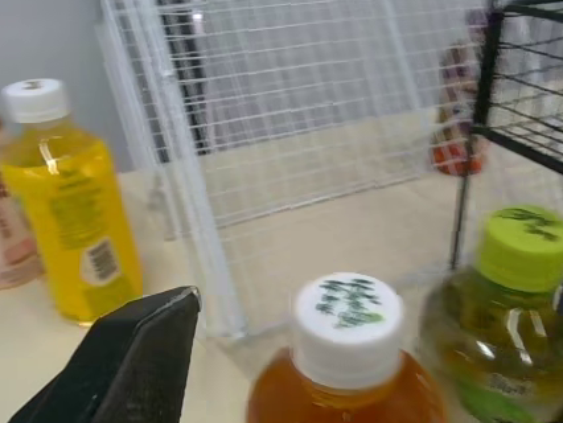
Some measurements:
i need the depth for the surface at 29,204
Report lengths in centimetres.
32.0 centimeters
Find the depth of the surface at 126,374. Report lengths in centimetres.
6.8 centimeters
Tell me which of the surface at 155,78 and the surface at 331,385 is more distant from the lens.
the surface at 155,78
I'm trying to figure out if the surface at 54,226 or the surface at 369,407 is closer to the camera. Which?
the surface at 369,407
Can you tell how far the surface at 393,265 is from the camera in centimetres?
40.6 centimeters
How far from the surface at 369,407 is the surface at 331,385 in centimetres?
1.9 centimeters
